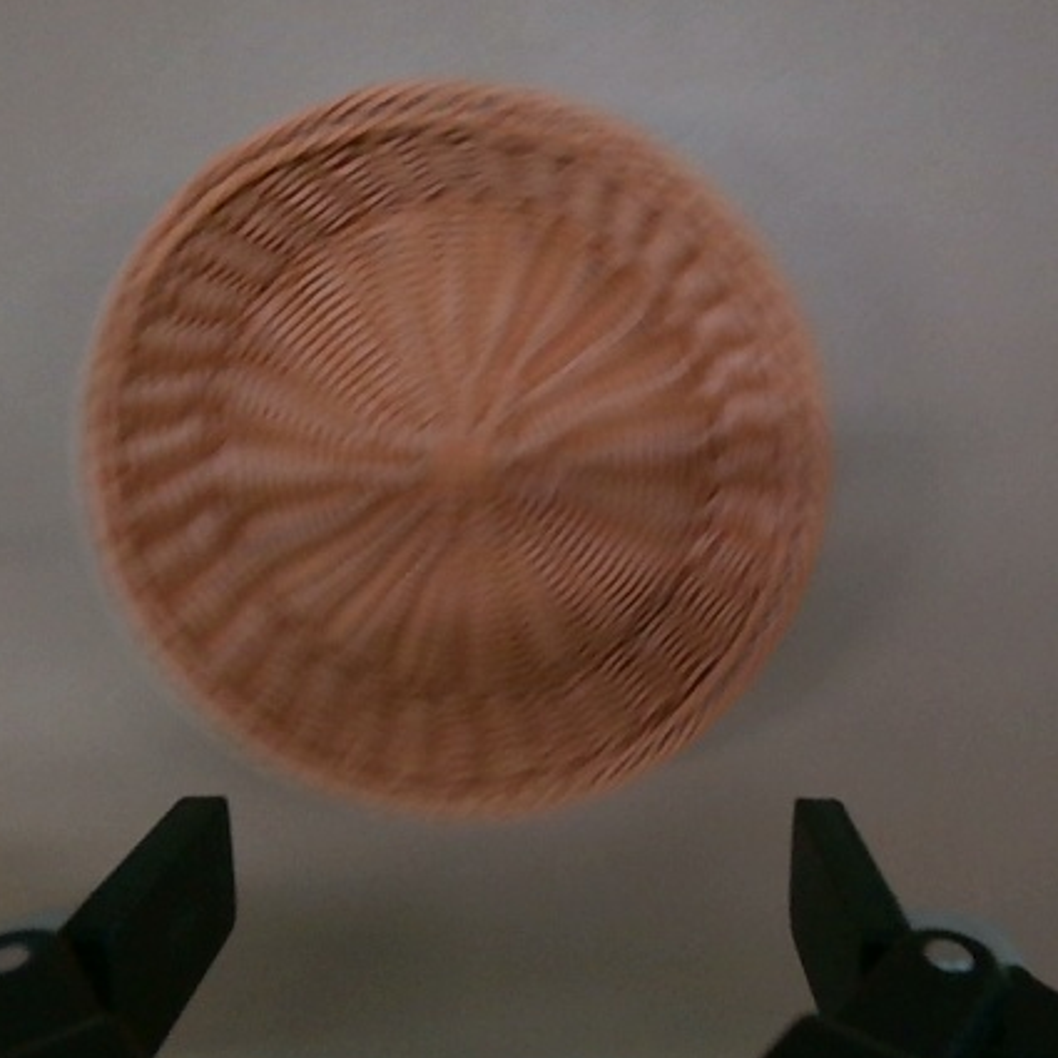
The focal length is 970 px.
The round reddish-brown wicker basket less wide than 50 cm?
Yes.
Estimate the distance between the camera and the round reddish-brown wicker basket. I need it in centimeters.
Roughly 41.9 cm.
